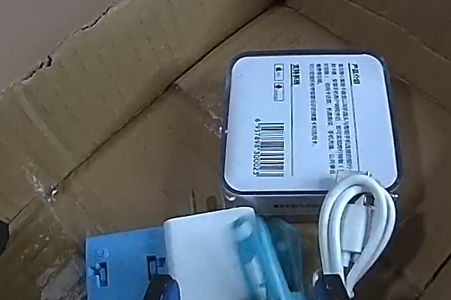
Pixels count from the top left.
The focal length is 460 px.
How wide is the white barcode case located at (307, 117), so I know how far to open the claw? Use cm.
approx. 6.9 cm

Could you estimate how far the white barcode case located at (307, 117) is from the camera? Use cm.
approx. 18.3 cm

